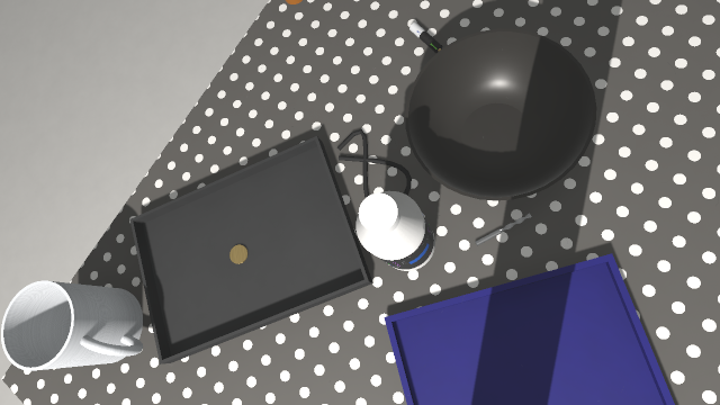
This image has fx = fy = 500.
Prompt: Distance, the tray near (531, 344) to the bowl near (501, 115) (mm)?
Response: Approx. 229 mm.

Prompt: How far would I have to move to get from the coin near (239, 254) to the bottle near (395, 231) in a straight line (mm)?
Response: Approx. 231 mm.

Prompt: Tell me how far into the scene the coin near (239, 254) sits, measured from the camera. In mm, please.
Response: Approx. 548 mm.

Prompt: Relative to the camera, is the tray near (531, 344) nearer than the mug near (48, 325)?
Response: Yes.

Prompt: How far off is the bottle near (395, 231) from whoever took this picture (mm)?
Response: Approx. 386 mm.

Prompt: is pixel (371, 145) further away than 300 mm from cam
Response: Yes.

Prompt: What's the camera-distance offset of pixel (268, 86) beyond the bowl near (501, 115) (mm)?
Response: Approx. 82 mm.

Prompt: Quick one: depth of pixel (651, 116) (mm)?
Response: Approx. 483 mm.

